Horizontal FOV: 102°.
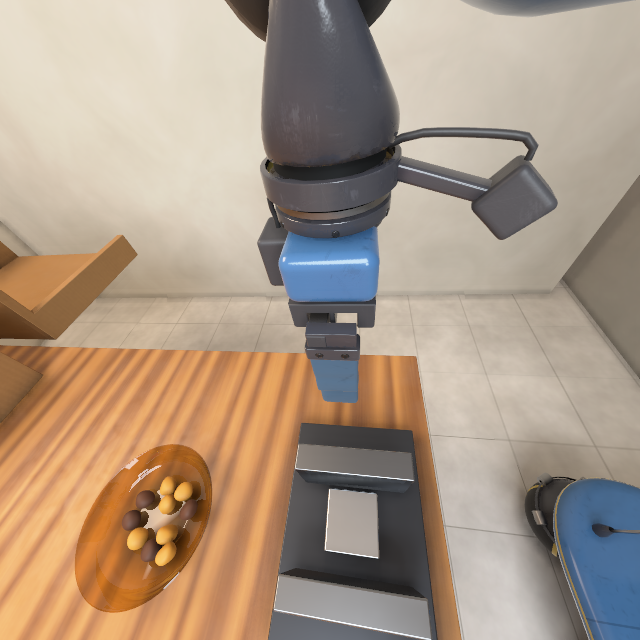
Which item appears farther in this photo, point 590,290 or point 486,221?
point 590,290

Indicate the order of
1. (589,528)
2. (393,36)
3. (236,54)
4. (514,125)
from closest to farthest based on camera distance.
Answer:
(589,528)
(393,36)
(236,54)
(514,125)

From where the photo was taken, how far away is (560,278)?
141.4 cm

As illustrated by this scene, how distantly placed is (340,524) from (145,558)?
0.877ft

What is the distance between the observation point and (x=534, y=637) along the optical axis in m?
0.709

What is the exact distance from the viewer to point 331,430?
16.38 inches

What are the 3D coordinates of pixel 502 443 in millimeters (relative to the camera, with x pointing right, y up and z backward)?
(731, -495, -1026)

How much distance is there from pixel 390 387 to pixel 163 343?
1.576 m

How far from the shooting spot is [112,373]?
57.7 cm

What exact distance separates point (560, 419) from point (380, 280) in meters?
1.034

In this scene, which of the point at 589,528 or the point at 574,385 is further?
the point at 574,385

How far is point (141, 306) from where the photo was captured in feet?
6.117

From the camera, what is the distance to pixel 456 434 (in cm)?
106.7

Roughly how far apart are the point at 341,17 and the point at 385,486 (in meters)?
0.401

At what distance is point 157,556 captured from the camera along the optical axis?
33.3 centimetres

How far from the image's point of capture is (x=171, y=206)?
1339mm

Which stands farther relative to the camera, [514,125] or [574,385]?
[574,385]

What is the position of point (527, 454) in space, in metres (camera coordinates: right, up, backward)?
(0.804, -0.521, -0.992)

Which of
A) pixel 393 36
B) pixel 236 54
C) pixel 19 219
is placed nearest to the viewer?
pixel 393 36

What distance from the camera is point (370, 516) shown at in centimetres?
29.9

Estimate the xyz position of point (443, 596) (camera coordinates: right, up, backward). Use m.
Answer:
(0.145, -0.326, -0.301)

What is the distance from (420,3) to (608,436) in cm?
163.8

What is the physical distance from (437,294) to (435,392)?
2.190 feet
